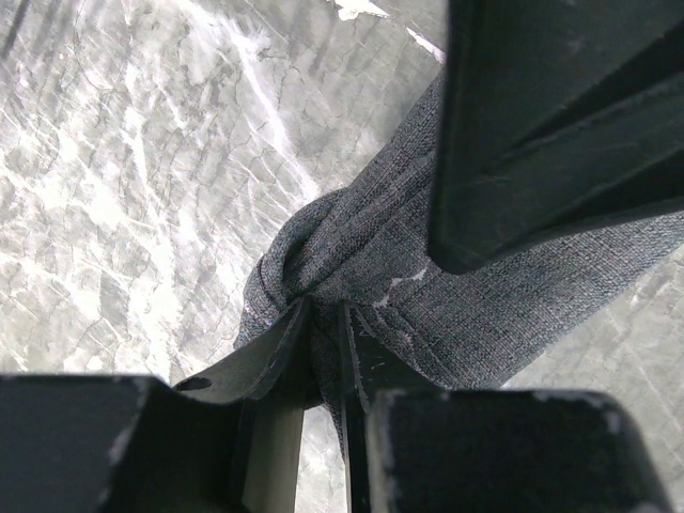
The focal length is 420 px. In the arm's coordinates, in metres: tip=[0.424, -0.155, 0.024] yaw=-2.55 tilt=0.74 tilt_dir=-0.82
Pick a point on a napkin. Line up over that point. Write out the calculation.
Napkin: at (363, 241)
Going straight down, the gripper lands at: (324, 308)
Offset right in the picture: about 0.015 m
Offset up in the picture: about 0.025 m
Picture right, in the arm's axes = (cos(yaw), sin(yaw)) = (cos(-2.55), sin(-2.55)) = (-0.830, -0.558)
Picture up, in the arm's axes = (-sin(yaw), cos(yaw)) = (0.558, -0.830)
Move = offset right * picture right + offset up * picture up = 0.015 * (-0.830, -0.558) + 0.025 * (0.558, -0.830) = (0.002, -0.029) m
New position = tip + move = (0.424, -0.155) + (0.002, -0.029) = (0.426, -0.184) m
Distance to move = sqrt(0.002^2 + (-0.029)^2) = 0.029 m
Lined up before the move (within 0.02 m)? 0.029 >= 0.02, so no
